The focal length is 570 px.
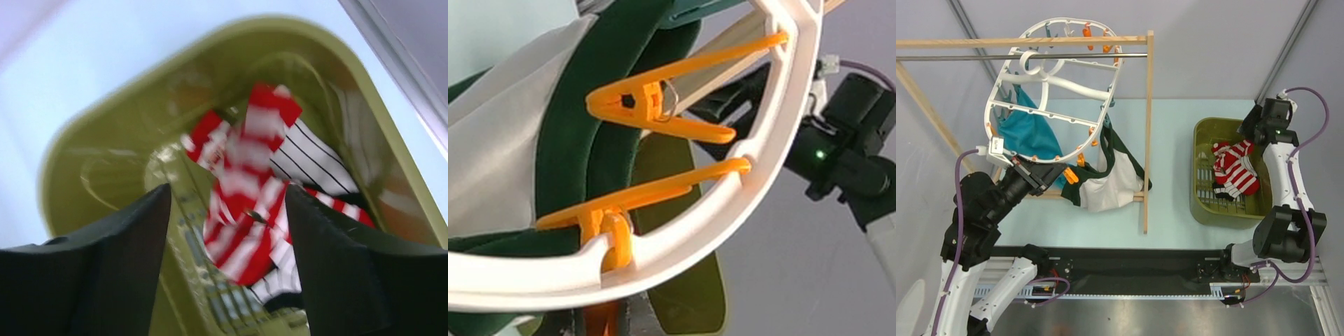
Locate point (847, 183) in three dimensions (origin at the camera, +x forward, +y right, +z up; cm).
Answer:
(58.9, 17.1, -1.8)

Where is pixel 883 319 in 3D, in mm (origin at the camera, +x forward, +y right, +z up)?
(843, 304, -221)

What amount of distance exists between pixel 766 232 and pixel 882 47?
1.056 feet

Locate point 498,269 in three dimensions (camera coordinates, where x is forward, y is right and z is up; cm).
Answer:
(10.4, -3.3, -1.9)

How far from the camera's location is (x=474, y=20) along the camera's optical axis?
0.78 meters

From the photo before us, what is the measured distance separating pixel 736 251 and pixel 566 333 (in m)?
0.86

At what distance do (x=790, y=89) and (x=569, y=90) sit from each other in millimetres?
108

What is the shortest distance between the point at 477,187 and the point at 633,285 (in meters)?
0.17

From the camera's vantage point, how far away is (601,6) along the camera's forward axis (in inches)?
43.36

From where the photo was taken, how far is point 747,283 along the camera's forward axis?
3.049ft

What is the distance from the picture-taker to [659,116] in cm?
18.7

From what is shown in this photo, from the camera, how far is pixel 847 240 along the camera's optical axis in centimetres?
87.5

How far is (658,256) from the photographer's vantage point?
13.6cm

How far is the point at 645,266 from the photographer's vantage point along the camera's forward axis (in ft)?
0.43

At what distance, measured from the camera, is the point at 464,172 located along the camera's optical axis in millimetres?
274

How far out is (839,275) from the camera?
2.868 feet

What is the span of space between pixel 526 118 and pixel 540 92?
0.047 feet
